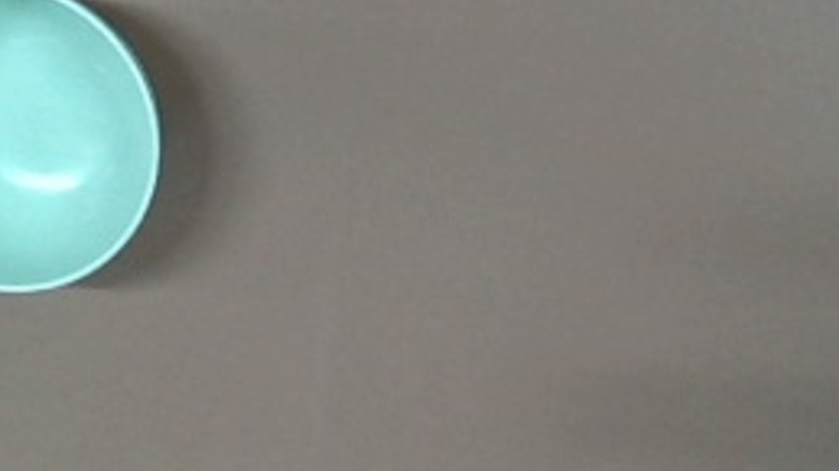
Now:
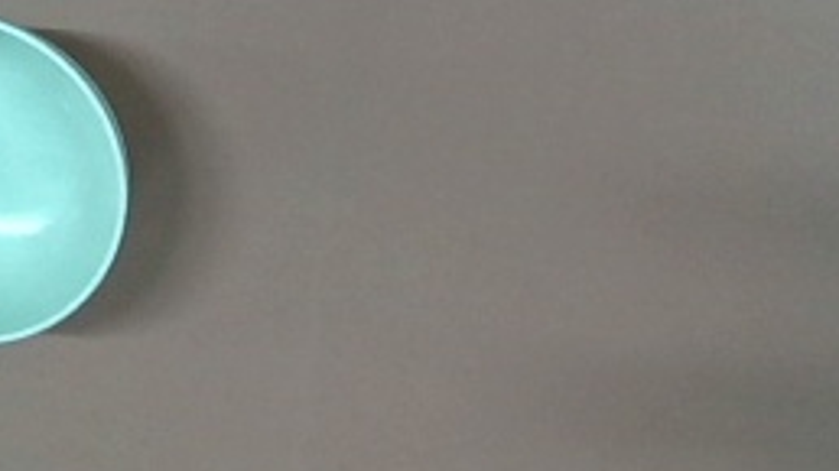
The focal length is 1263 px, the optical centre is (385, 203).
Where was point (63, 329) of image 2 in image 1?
[93, 281]
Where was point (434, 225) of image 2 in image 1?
[446, 184]
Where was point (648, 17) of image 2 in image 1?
out of view
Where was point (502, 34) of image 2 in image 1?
[511, 3]
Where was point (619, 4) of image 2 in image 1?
out of view
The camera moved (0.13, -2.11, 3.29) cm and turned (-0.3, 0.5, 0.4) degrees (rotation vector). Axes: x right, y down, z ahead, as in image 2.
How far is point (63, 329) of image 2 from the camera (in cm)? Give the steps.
In image 1: (93, 281)
Lens distortion: small
With the camera's turn undone = (93, 281) rotated by (0.3, -0.5, -0.4) degrees = (82, 277)
Shift in y = 277 − 329 = -52 px
Pixels from centre = 277 − 203 = 74 px
Depth = (focal length × move down − pixels from centre × move ahead) ÷ shift = (1263 × (-2.11) − 74 × 3.29) ÷ (-52) = (-2664.93 − 243.46) ÷ (-52) = -2908.39 ÷ (-52) = 55.9 cm
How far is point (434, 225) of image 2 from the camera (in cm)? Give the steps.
In image 1: (446, 184)
Lens distortion: small
With the camera's turn undone = (446, 184) rotated by (0.3, -0.5, -0.4) degrees = (435, 177)
Shift in y = 177 − 225 = -48 px
Pixels from centre = 177 − 203 = -26 px
Depth = (focal length × move down − pixels from centre × move ahead) ÷ shift = (1263 × (-2.11) − (-26) × 3.29) ÷ (-48) = (-2664.93 − (-85.54)) ÷ (-48) = -2579.39 ÷ (-48) = 53.7 cm
